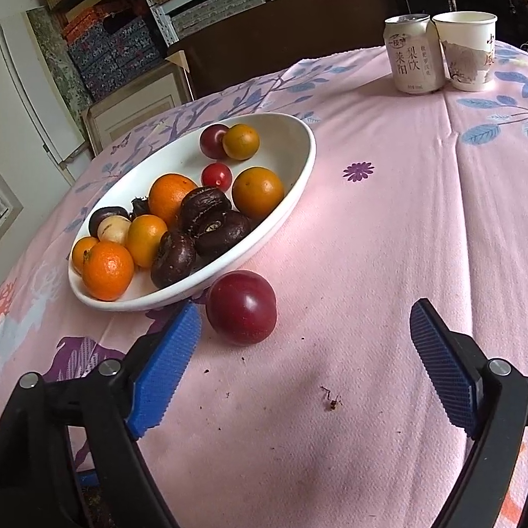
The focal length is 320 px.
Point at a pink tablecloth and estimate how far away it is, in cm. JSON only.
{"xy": [483, 230], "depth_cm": 16.7}
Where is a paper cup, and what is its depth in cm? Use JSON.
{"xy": [465, 49], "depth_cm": 26.1}
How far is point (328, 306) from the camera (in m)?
0.170
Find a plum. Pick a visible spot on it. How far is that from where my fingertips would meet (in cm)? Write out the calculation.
Where the fingertips would meet: pixel (309, 307), depth ≈ 12.9 cm
Plum: pixel (242, 307), depth ≈ 15.0 cm
Forward = object depth - fingertip depth = 15.0 - 12.9 = 2.1 cm
Right of the fingertips ≈ -3.3 cm
Down from the fingertips ≈ 0.7 cm
Distance = √(forward² + right² + down²) = √(2.1² + (-3.3)² + 0.7²) = 4.0 cm
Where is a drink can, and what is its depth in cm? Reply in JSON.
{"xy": [413, 53], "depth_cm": 29.3}
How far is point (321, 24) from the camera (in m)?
0.948
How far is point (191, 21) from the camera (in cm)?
101.6
